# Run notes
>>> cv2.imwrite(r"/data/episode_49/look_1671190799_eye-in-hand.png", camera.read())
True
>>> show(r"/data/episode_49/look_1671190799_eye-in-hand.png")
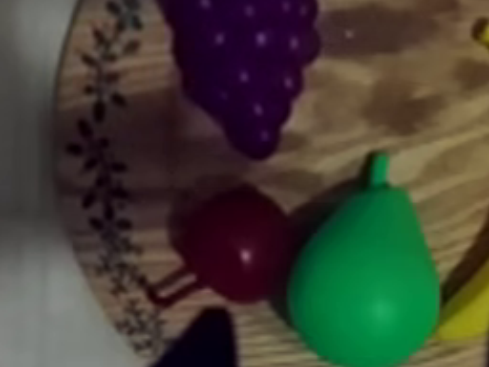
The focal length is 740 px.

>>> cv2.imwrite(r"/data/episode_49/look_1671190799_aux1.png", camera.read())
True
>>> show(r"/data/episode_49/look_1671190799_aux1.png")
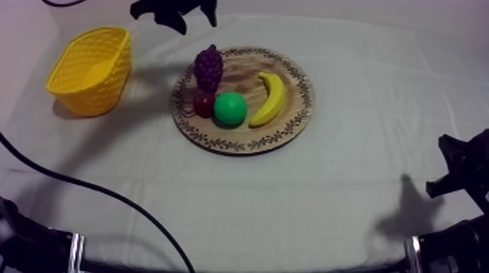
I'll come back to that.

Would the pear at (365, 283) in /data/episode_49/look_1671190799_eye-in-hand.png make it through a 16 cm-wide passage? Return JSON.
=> {"value": true}
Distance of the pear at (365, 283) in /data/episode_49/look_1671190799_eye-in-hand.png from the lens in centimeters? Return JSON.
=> {"value_cm": 31}
